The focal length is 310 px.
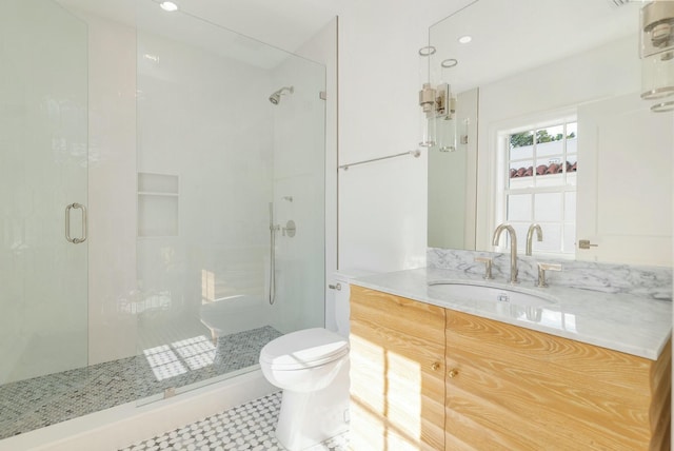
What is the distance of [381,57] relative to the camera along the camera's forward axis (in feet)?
6.40

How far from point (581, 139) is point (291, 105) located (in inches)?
76.3

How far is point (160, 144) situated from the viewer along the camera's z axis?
218cm

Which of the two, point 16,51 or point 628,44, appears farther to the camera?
point 16,51

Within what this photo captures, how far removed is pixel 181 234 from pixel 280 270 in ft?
2.53

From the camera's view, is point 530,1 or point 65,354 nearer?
point 530,1

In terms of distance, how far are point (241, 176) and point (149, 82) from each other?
818mm

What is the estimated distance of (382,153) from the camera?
1.95 metres

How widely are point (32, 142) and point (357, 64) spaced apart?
2.09 m

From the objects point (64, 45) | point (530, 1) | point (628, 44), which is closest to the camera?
point (628, 44)

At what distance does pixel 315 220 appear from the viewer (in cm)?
248

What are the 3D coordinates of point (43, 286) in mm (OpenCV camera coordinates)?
(-1870, 386, 2004)

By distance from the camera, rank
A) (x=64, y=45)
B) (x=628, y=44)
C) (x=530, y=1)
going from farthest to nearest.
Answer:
(x=64, y=45), (x=530, y=1), (x=628, y=44)

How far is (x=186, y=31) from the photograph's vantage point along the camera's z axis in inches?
84.3

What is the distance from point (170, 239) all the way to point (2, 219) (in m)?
0.86

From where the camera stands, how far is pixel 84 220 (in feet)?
7.06

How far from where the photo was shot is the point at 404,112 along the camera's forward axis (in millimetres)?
1795

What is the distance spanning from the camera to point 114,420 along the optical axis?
149 centimetres

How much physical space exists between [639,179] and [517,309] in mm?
643

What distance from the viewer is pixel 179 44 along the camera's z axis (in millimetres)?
2178

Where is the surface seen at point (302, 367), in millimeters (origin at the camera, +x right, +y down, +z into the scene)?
(-156, 645, 1432)

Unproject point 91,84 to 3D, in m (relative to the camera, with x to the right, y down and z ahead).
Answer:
(-1.71, -0.98, 2.19)
